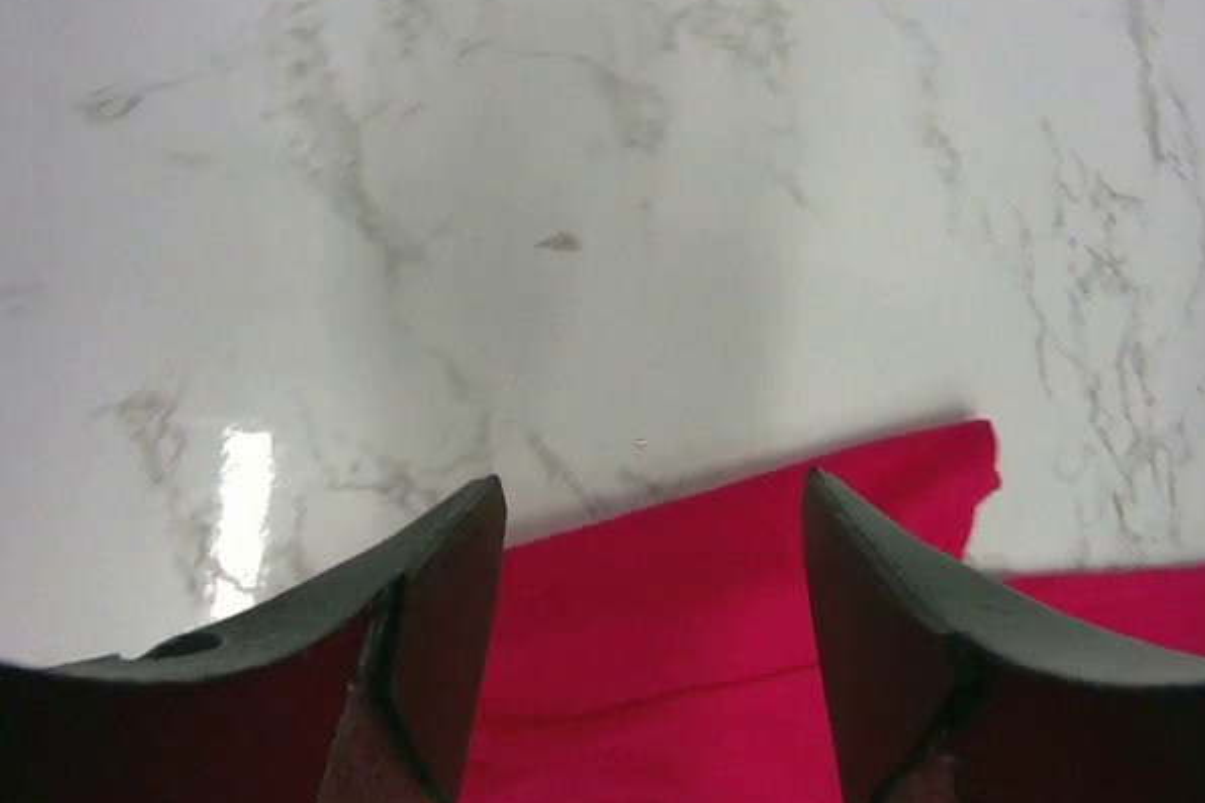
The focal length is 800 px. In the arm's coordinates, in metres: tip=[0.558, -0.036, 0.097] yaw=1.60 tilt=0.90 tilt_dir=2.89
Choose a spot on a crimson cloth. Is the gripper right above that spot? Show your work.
Crimson cloth: at (654, 735)
Going straight down, the gripper lands at: (561, 452)
Gap right in the image ≈ 0.027 m
Gap up in the image ≈ -0.086 m
Image right, in the arm's axes = (cos(yaw), sin(yaw)) = (cos(1.60), sin(1.60)) = (-0.029, 1.000)
Image up, in the arm's axes = (-sin(yaw), cos(yaw)) = (-1.000, -0.029)
Move = gap right × image right + gap up × image up = 0.027 × (-0.029, 1.000) + (-0.086) × (-1.000, -0.029) = (0.085, 0.029) m
New position = tip + move = (0.558, -0.036) + (0.085, 0.029) = (0.643, -0.007) m
Length of the move = √(0.085² + 0.029²) = 0.090 m
Lined up (within 0.02 m)? 0.090 ≥ 0.02, so no
